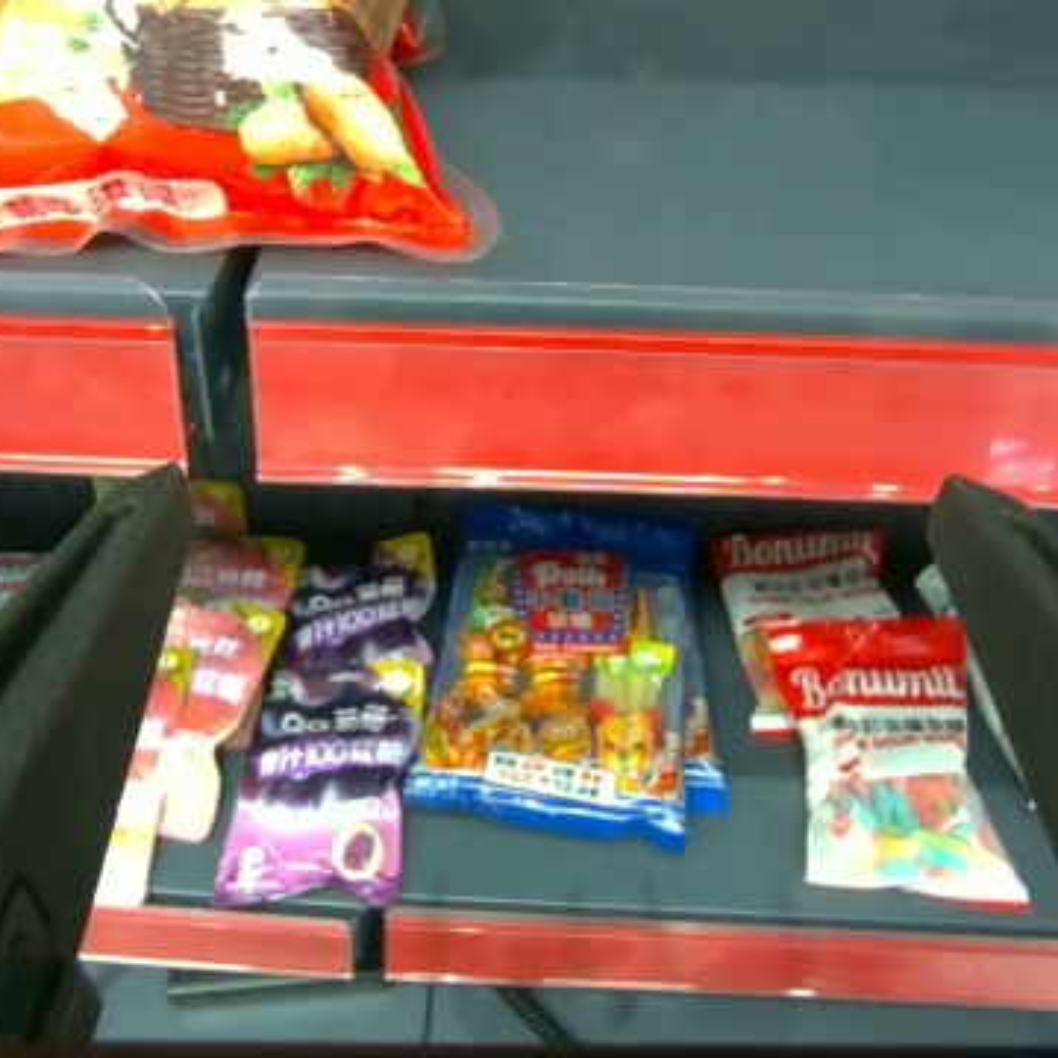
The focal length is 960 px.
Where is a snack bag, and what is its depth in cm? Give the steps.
Position in the image: (871, 674)
Endpoints: (873, 624), (917, 891)
Size in pixels = √((917 − 873)² + (891 − 624)²) = 271 px
Actual size ≈ 13.5 cm
Depth = focal length × actual size ÷ size in pixels = 960 × 13.5 ÷ 271 = 47.8 cm
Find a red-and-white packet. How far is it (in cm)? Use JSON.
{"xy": [800, 574], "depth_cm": 54.4}
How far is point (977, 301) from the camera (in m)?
0.240
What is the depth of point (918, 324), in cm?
23.7
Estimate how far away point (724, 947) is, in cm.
43.3
